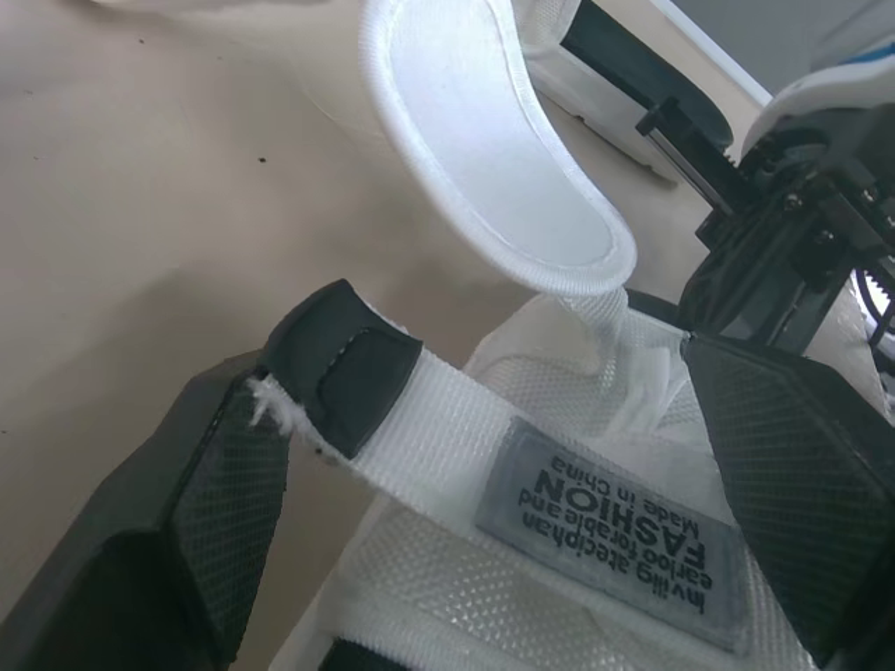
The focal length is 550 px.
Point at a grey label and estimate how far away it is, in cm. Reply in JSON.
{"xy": [567, 509], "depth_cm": 7.2}
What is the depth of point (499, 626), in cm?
7.0
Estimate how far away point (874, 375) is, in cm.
30.9
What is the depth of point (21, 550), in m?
0.077
